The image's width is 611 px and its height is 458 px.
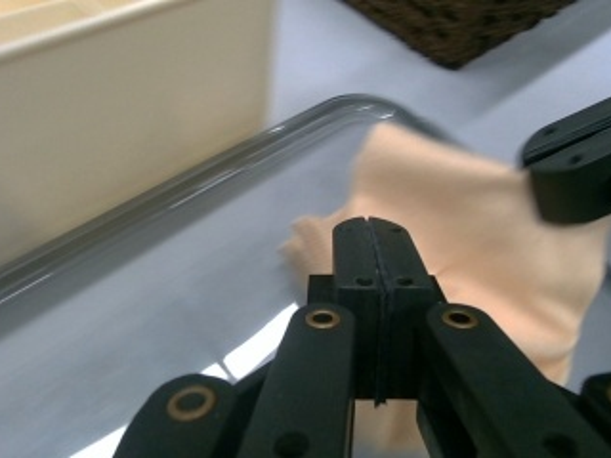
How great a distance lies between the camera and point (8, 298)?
143mm

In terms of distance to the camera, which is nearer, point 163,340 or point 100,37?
point 100,37

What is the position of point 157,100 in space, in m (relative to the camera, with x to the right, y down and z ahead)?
(-0.048, -0.042, 0.138)

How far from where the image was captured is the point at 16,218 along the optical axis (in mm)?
134

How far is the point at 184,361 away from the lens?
136mm

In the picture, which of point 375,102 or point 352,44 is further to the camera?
point 352,44

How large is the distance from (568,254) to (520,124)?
12.3 centimetres

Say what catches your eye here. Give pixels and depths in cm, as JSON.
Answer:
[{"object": "cloth", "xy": [482, 249], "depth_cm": 12.5}]

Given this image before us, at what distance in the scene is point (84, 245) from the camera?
154 millimetres

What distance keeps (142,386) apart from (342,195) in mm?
103

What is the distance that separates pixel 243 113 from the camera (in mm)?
174

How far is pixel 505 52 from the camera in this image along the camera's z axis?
24.5 cm

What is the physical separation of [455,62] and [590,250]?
0.496 ft

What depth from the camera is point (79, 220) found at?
15.3cm

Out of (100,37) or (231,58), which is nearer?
(100,37)

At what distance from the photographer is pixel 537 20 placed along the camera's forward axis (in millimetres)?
257

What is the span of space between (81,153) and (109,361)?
67mm

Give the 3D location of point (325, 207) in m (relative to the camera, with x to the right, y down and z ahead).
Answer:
(0.009, -0.009, 0.174)
